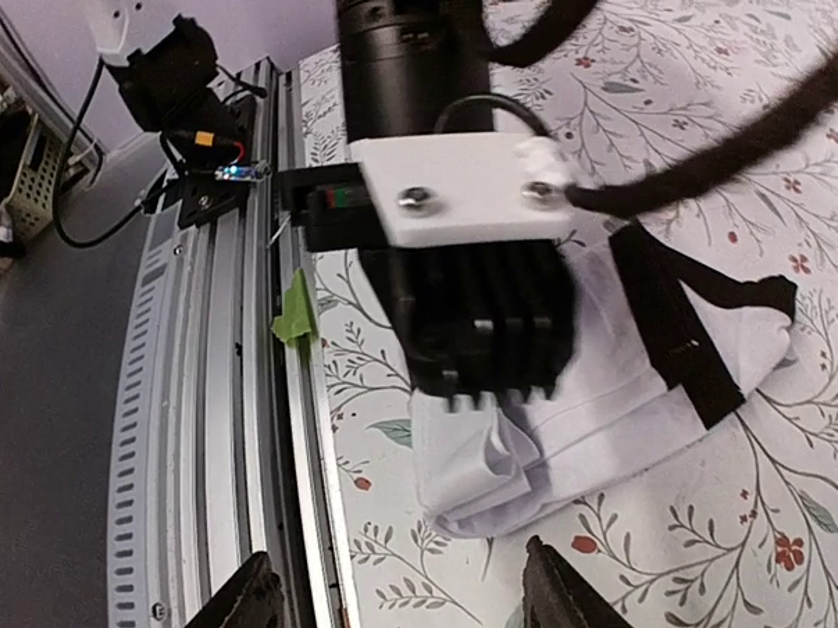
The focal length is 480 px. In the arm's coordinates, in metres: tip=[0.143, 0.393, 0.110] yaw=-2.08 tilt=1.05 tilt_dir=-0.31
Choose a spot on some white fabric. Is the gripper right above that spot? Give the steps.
White fabric: at (494, 471)
Spot straight below the gripper: (484, 584)
Error right in the picture: about 0.014 m
Error up in the picture: about 0.036 m
Picture right, in the arm's axes = (cos(yaw), sin(yaw)) = (cos(-2.08), sin(-2.08)) = (-0.487, -0.873)
Picture up, in the arm's axes = (-sin(yaw), cos(yaw)) = (0.873, -0.487)
Move = error right * picture right + error up * picture up = 0.014 * (-0.487, -0.873) + 0.036 * (0.873, -0.487) = (0.025, -0.030) m
Goal = tip + move = (0.143, 0.393) + (0.025, -0.030) = (0.168, 0.363) m
Distance to move = sqrt(0.025^2 + (-0.030)^2) = 0.039 m
Lined up (within 0.02 m)? 0.039 >= 0.02, so no
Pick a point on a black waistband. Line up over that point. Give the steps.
Black waistband: at (681, 350)
Spot straight below the gripper: (484, 584)
Error right in the picture: about 0.095 m
Error up in the picture: about 0.077 m
Picture right, in the arm's axes = (cos(yaw), sin(yaw)) = (cos(-2.08), sin(-2.08)) = (-0.487, -0.873)
Picture up, in the arm's axes = (-sin(yaw), cos(yaw)) = (0.873, -0.487)
Move = error right * picture right + error up * picture up = 0.095 * (-0.487, -0.873) + 0.077 * (0.873, -0.487) = (0.021, -0.120) m
Goal = tip + move = (0.143, 0.393) + (0.021, -0.120) = (0.164, 0.273) m
Distance to move = sqrt(0.021^2 + (-0.120)^2) = 0.122 m
Lined up to begin with (within 0.02 m)? 0.122 >= 0.02, so no
